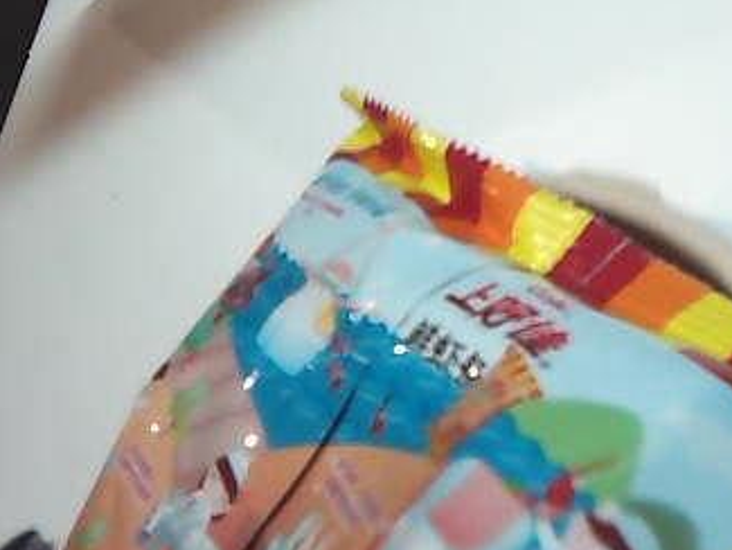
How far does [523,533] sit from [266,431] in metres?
0.04

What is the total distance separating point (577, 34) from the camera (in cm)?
25.8

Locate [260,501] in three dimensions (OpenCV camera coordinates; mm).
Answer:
(-11, 25, 121)

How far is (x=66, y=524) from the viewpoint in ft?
1.31

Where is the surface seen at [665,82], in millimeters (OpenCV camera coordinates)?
(68, -44, 226)

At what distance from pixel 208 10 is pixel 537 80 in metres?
0.26

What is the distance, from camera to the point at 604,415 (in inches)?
3.71

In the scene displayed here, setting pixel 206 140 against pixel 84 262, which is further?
pixel 84 262

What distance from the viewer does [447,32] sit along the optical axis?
31.0cm

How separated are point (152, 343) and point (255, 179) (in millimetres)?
72

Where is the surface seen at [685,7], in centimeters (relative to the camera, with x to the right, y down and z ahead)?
(7.4, -6.2, 22.8)

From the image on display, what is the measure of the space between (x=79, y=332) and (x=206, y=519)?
348 mm

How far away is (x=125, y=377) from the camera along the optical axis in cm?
40.5

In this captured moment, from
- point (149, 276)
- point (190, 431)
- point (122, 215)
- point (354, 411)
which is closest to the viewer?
point (354, 411)

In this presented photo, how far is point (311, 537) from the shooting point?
0.11 metres

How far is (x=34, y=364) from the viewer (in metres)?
0.49

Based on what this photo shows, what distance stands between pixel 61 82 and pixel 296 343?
1.779 ft

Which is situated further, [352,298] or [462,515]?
[352,298]

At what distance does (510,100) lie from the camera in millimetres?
271

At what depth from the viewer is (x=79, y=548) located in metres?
0.14

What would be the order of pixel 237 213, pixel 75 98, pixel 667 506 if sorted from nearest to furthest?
pixel 667 506
pixel 237 213
pixel 75 98

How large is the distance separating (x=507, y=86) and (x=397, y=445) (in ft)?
0.59
